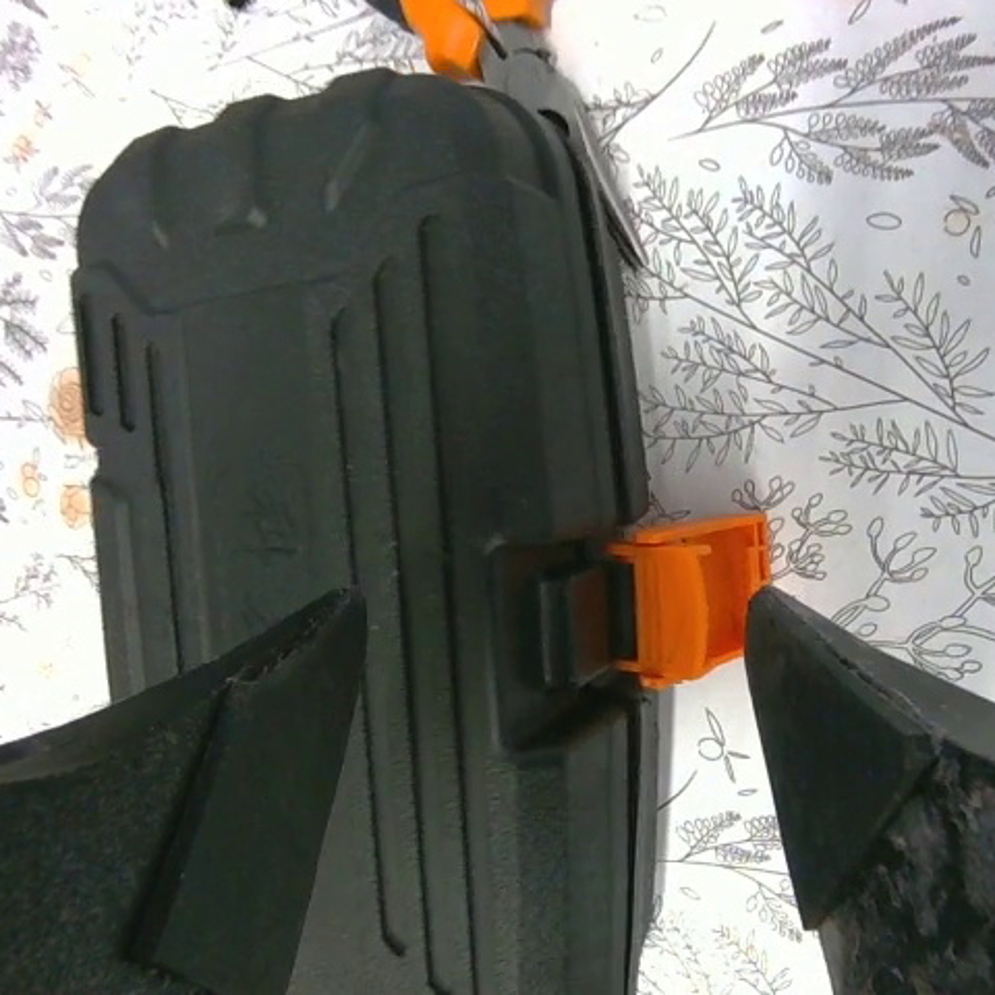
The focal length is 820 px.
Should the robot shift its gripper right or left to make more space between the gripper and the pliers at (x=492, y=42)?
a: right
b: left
a
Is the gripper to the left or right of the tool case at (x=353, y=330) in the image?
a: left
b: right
b
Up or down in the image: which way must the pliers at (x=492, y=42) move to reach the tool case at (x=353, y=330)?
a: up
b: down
b
